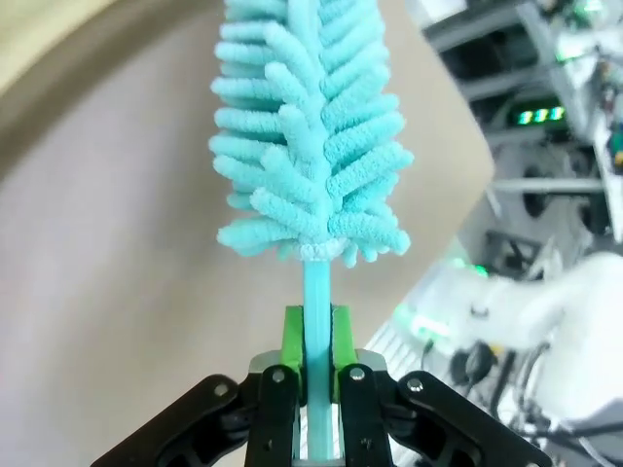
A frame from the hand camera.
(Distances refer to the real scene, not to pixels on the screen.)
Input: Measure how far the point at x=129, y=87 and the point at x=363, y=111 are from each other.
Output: I'd say 10.0 inches.
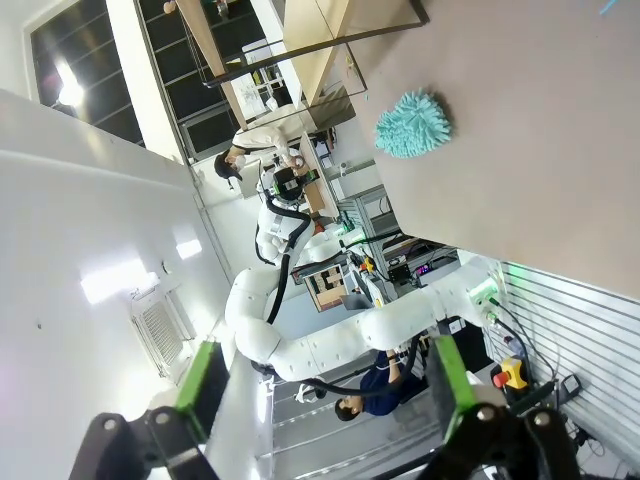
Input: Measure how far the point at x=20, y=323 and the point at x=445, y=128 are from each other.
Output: I'd say 79.7 inches.
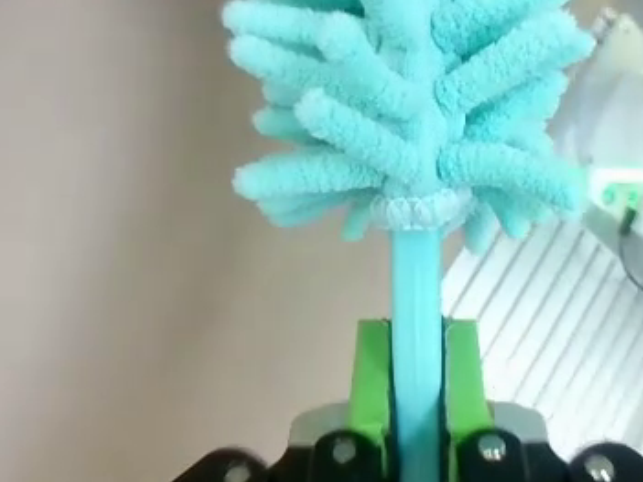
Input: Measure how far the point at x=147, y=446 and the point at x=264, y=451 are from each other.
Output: I'd say 3.1 inches.
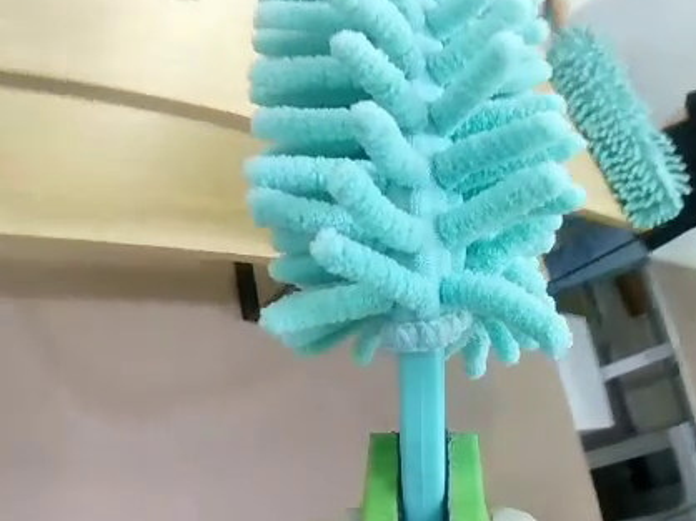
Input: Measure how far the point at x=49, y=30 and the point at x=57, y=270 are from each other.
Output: I'd say 13.9 inches.
